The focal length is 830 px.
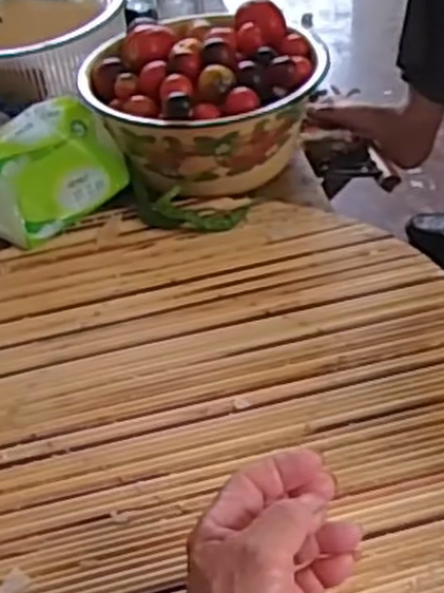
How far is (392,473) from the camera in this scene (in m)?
0.530

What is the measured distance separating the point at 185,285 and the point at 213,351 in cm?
8.9

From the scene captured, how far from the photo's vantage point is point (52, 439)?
567 millimetres

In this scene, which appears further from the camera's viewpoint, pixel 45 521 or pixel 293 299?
pixel 293 299

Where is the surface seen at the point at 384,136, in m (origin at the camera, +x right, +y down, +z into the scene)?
(0.261, -0.255, 1.376)

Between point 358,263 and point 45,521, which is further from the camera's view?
point 358,263

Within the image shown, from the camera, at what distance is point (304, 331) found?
0.642 meters

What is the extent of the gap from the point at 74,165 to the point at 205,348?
246 millimetres

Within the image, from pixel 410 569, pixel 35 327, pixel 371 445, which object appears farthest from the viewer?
pixel 35 327

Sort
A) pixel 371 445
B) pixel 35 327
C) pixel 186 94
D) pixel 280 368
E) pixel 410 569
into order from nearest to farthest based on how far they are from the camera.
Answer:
pixel 410 569
pixel 371 445
pixel 280 368
pixel 35 327
pixel 186 94

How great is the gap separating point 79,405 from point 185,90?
31.3 cm

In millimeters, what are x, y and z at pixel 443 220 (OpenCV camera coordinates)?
(414, -141, 1588)

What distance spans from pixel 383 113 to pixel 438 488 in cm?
94.5

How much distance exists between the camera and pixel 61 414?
0.588 m

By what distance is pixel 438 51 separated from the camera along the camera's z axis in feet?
4.156

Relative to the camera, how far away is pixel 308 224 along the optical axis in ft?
2.485

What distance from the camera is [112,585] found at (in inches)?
18.77

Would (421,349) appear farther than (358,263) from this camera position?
No

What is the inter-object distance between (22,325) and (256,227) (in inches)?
9.01

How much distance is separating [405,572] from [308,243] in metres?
0.331

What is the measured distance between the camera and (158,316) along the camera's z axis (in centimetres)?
66.9

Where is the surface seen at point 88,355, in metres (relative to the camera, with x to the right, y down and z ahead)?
(-0.104, 0.046, 0.638)

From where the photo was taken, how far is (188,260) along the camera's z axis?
725mm
